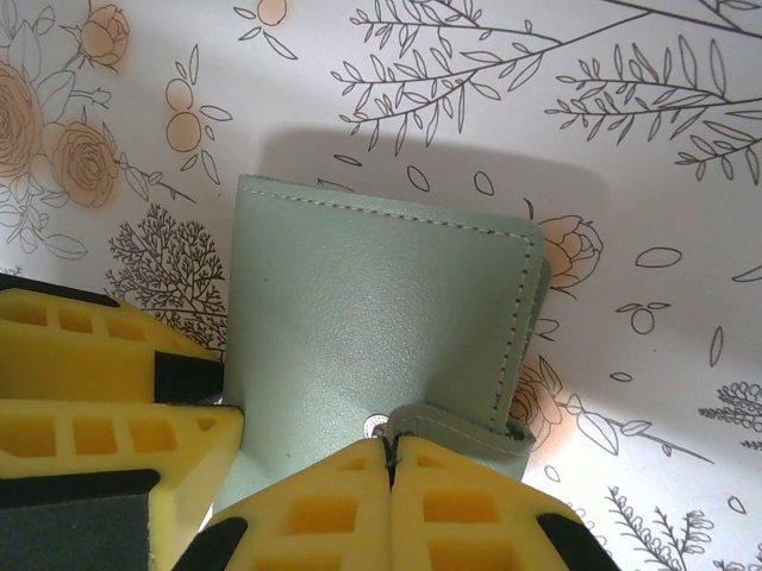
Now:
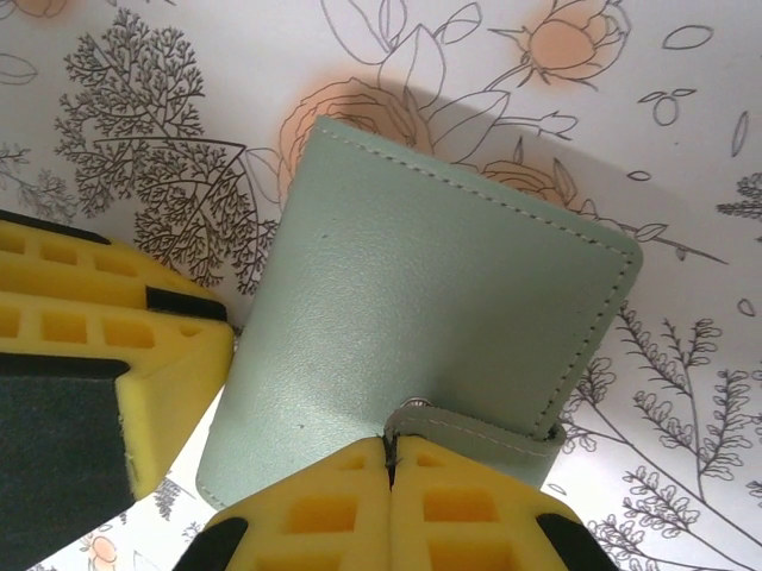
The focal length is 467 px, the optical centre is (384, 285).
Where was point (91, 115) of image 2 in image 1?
[131, 288]
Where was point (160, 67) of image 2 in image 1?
[186, 253]
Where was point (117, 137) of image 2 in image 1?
[153, 308]
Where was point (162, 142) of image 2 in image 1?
[191, 315]
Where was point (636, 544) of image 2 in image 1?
out of view
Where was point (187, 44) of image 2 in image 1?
[208, 236]
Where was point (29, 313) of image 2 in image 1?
moved
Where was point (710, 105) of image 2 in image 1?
[684, 319]
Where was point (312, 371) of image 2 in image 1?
hidden
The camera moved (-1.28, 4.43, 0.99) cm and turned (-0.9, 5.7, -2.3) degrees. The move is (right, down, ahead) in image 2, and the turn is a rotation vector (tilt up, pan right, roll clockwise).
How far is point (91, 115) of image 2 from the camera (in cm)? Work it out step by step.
In image 1: (131, 288)
Lens distortion: small
Without the rotation = (131, 288) rotated by (0.9, -5.7, 2.3) degrees = (67, 269)
Parallax in y = 269 - 115 = 154 px
Pixels from centre = 269 - 285 = -16 px
Depth = (focal length · move down - pixels from centre · move ahead) / parallax = (467 · 4.43 - (-16) · 0.99) / 154 = (2068.81 - (-15.84)) / 154 = 2084.65 / 154 = 13.5 cm
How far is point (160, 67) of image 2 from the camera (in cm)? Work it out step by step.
In image 1: (186, 253)
Lens distortion: small
Without the rotation = (186, 253) rotated by (0.9, -5.7, 2.3) degrees = (130, 235)
Parallax in y = 235 - 67 = 168 px
Pixels from centre = 235 - 285 = -50 px
Depth = (focal length · move down - pixels from centre · move ahead) / parallax = (467 · 4.43 - (-50) · 0.99) / 168 = (2068.81 - (-49.5)) / 168 = 2118.31 / 168 = 12.6 cm
